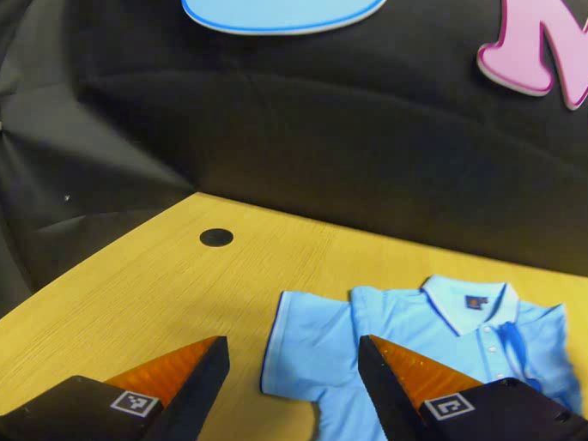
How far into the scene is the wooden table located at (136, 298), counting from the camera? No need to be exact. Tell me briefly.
Depth: 27 cm.
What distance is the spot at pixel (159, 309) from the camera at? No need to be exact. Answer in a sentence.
The spot at pixel (159, 309) sits about 26 cm away.
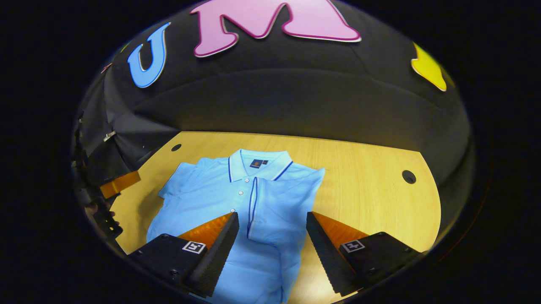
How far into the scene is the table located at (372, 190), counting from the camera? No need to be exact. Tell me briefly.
Depth: 22 cm.
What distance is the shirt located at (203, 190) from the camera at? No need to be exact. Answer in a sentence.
The shirt located at (203, 190) sits about 29 cm away.
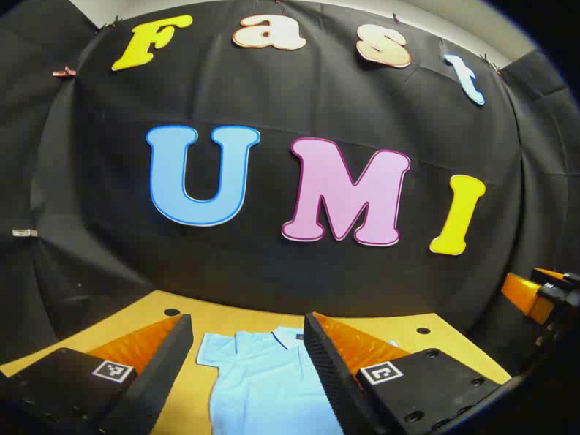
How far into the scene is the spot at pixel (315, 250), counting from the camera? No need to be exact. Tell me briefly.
Depth: 66 cm.
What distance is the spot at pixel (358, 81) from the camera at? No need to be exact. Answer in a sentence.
The spot at pixel (358, 81) sits about 59 cm away.
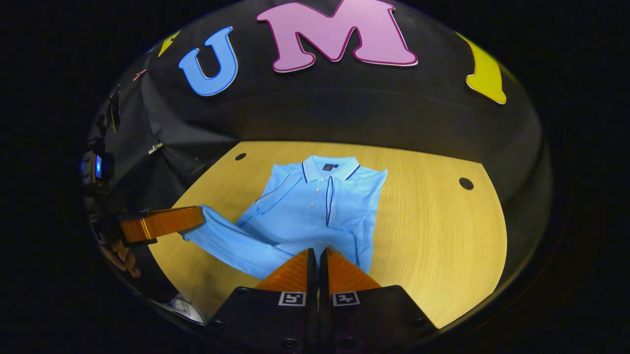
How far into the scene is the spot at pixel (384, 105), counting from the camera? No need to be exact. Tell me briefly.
Depth: 35 cm.
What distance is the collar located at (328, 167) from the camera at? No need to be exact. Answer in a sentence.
The collar located at (328, 167) sits about 48 cm away.
